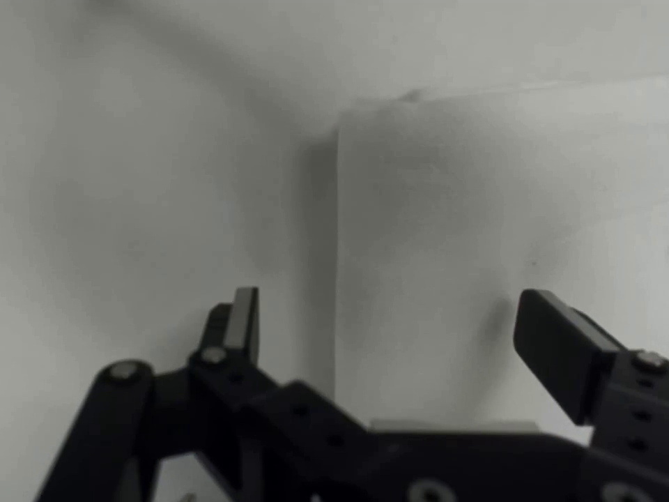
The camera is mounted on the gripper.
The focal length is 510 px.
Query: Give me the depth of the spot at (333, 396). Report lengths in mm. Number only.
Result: 203
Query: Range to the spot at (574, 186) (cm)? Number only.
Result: 21
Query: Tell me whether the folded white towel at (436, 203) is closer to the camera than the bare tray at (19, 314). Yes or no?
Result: no
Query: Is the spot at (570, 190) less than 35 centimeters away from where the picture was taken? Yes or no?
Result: yes
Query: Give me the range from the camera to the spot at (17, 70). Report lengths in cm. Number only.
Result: 15
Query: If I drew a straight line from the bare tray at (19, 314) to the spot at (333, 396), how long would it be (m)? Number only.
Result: 0.12
